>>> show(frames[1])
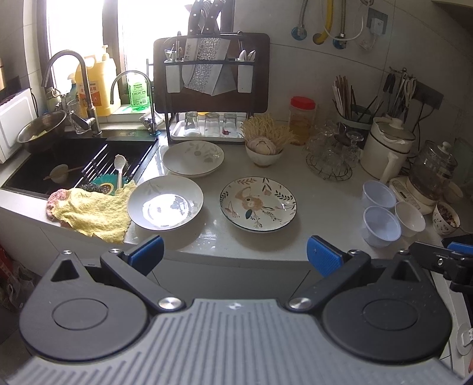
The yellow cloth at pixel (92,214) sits 0.469 m from the camera.
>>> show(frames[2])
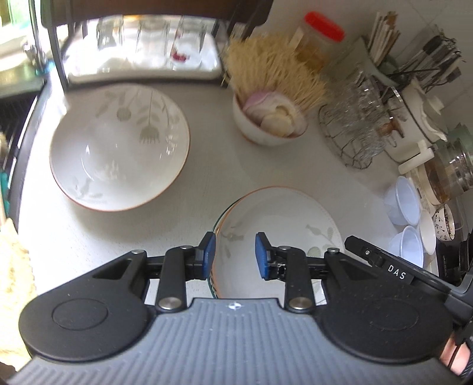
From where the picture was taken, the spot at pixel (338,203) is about 0.357 m away.
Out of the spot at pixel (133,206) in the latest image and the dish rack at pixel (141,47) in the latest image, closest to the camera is the spot at pixel (133,206) in the latest image.
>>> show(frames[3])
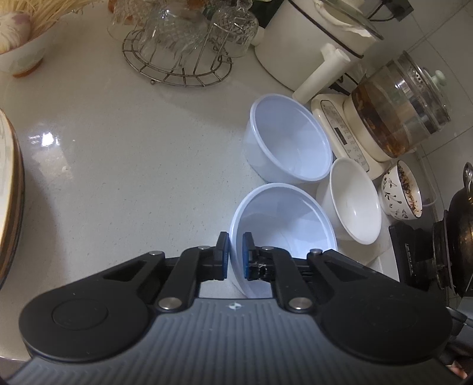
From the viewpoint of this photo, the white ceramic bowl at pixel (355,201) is 0.301 m away.
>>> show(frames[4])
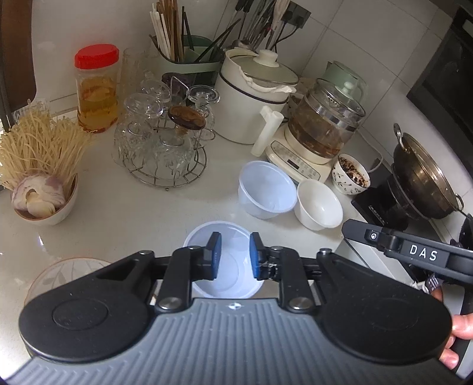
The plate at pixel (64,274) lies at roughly 0.187 m from the camera.
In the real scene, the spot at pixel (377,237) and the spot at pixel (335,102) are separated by 0.351 m, point to point.
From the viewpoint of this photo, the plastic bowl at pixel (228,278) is 0.311 m away.
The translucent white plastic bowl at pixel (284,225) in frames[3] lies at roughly 0.208 m from the camera.
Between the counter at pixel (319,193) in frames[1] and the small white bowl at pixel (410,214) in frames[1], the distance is 0.304 m.
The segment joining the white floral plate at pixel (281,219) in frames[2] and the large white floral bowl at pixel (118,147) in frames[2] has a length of 0.235 m.
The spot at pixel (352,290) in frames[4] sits 0.060 m from the camera.
